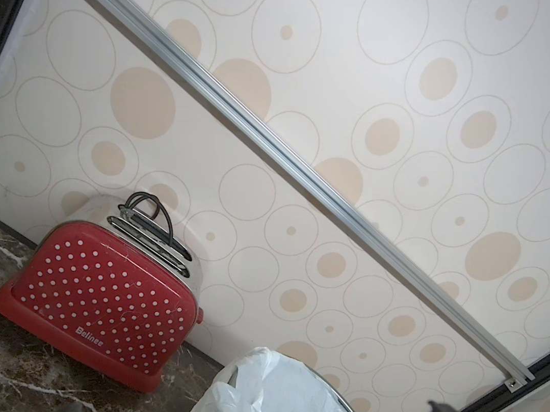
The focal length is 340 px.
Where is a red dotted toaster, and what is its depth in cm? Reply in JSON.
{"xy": [100, 294], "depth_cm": 49.7}
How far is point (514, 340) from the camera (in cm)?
77.1
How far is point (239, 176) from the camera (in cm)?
61.7
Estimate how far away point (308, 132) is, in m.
0.581
